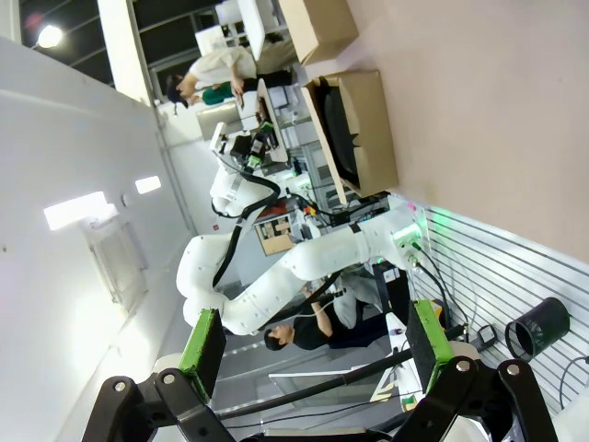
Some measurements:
Tell me the distance between point (x=385, y=106) and the box at (x=361, y=129).
Answer:
Somewhere around 0.07 metres.
Estimate the camera's range to the box at (x=361, y=129).
Answer:
0.60 metres or so.
How do point (x=74, y=185) and point (x=425, y=52) compare, which is closer to the camera?
Answer:
point (x=425, y=52)
Find the depth of point (x=72, y=121).
Answer:
I'd say 2.48 metres.
What's the camera's distance to point (x=77, y=126)?
Answer:
Maybe 2.57 metres.
I want to know how far point (x=67, y=21) is from the camera.
Answer:
3.70 metres.
Find the depth of point (x=204, y=17).
Answer:
Looks like 4.32 metres.
Point (x=385, y=106) is how far from the camera?
Answer:
It's roughly 0.59 metres from the lens.
